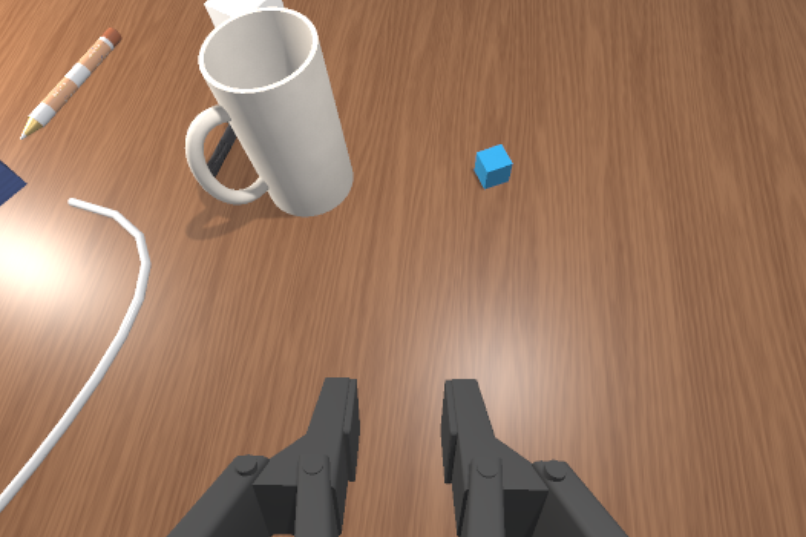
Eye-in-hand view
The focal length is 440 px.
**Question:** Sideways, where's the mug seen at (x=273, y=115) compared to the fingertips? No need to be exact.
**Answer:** 7 cm left.

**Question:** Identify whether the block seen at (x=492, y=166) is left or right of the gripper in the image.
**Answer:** Right.

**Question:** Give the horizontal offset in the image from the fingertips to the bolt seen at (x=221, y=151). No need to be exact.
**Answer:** 14 cm left.

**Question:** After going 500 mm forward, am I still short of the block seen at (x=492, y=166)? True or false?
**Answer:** False.

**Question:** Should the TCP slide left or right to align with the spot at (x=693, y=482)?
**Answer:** Right.

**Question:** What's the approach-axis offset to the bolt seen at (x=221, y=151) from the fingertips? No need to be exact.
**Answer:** 26 cm.

